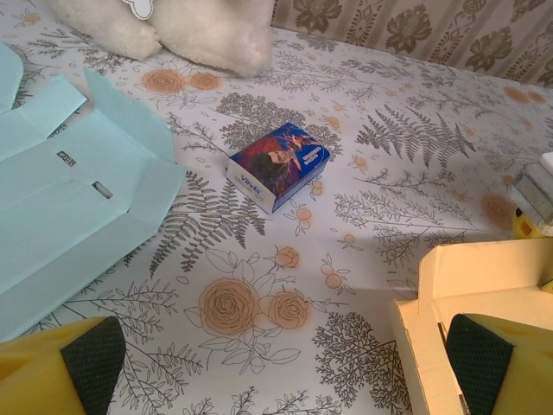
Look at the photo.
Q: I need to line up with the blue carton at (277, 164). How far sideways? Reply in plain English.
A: The off-center distance of the blue carton at (277, 164) from the gripper centerline is 0.4 cm to the left.
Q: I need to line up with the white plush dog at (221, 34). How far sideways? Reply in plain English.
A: The off-center distance of the white plush dog from the gripper centerline is 5.8 cm to the left.
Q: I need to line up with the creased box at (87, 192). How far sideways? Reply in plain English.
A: The off-center distance of the creased box at (87, 192) from the gripper centerline is 14.2 cm to the left.
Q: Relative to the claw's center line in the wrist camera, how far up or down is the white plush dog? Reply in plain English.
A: Aligning the fingers with the white plush dog, as seen in the wrist camera, takes a vertical move of 8.2 cm up.
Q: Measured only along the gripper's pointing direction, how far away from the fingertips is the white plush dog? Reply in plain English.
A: To be level with the white plush dog, the gripper must still advance 29.2 cm.
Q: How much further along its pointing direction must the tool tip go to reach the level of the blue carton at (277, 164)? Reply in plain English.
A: Moving straight along its axis, the tool tip reaches the level of the blue carton at (277, 164) after 18.7 cm.
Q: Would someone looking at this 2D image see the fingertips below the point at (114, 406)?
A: No.
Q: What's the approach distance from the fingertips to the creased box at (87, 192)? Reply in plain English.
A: Measured along the approach axis, the fingertips are short of the creased box at (87, 192) by 15.4 cm.
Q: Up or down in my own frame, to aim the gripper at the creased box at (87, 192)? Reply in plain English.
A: For pointing at the creased box at (87, 192), the required vertical shift in the end effector's frame is down.
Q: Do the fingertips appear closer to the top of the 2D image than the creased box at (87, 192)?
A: No.
